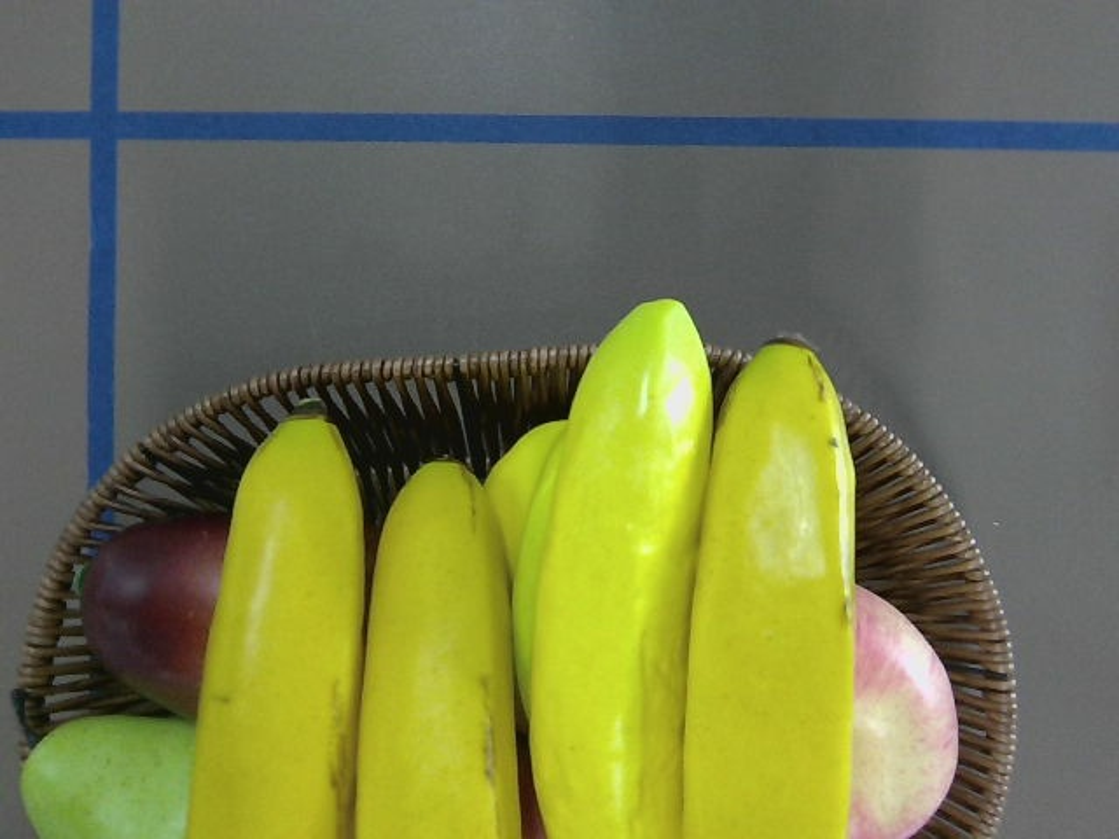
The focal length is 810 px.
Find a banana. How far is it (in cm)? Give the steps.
Position in the image: (771, 656)
Edges: (697, 589), (853, 591)
Size in the image = sqrt((853 - 697)^2 + (591 - 589)^2) = 156 px
Real size ≈ 3.6 cm
Depth = focal length * real size / size in the image = 810 * 3.6 / 156 = 18.7 cm
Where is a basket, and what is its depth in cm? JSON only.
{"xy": [406, 411], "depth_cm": 26.7}
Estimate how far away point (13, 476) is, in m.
0.30
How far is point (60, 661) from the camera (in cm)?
27.1
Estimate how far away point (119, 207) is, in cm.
29.6
